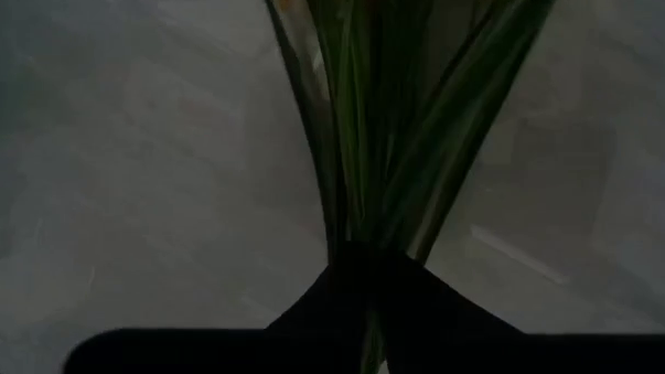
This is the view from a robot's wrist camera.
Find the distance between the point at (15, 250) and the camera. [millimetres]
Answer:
135 millimetres
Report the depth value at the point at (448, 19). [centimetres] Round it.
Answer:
9 centimetres
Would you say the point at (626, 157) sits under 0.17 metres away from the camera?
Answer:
yes
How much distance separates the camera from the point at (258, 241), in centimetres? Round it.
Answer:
12 centimetres
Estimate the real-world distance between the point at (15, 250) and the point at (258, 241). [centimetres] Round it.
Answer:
10 centimetres
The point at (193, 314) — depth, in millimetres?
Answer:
131 millimetres
